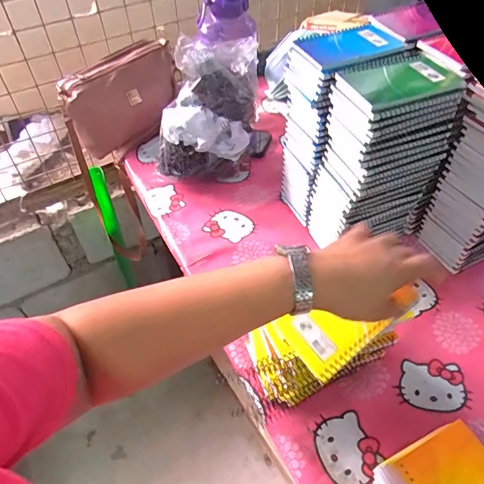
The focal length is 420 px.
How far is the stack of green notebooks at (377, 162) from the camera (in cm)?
61.8
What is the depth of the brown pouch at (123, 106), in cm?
87.2
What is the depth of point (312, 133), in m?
0.628
